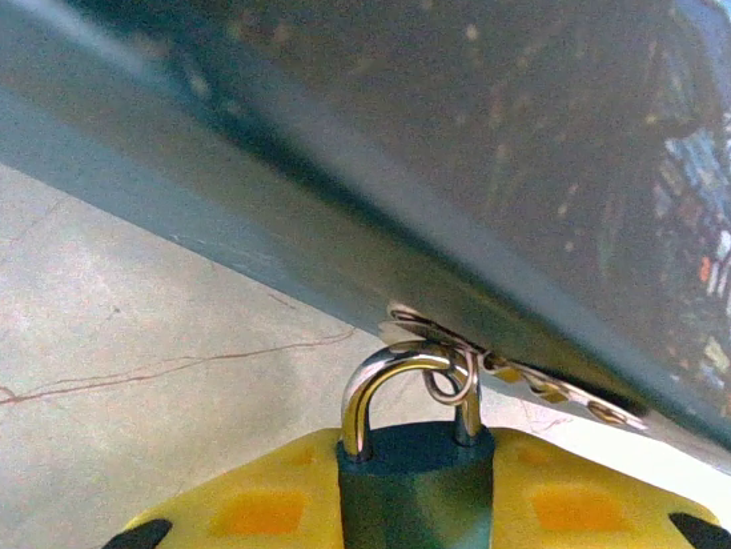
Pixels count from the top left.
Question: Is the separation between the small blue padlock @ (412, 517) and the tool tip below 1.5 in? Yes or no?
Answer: Yes.

